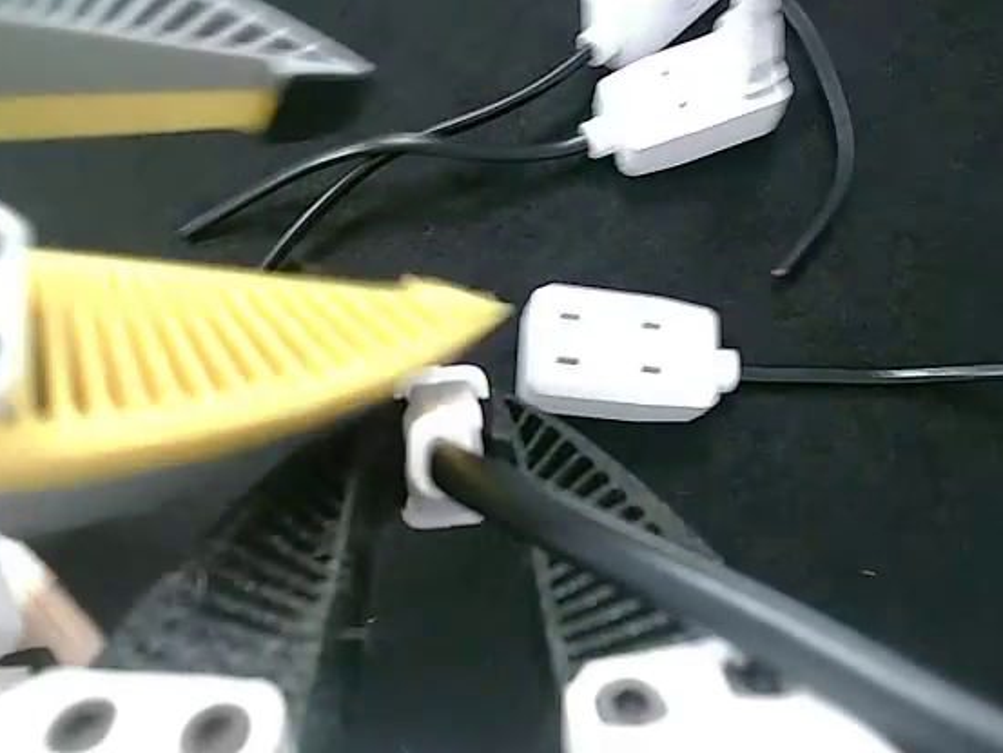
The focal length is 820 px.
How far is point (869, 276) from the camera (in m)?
0.235
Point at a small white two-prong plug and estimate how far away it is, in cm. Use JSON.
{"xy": [430, 423], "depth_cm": 11.6}
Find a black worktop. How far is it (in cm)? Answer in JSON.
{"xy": [945, 518], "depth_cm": 20.9}
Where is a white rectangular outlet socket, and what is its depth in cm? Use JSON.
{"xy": [628, 358], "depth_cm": 20.9}
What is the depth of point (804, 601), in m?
0.203
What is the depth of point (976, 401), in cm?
22.0
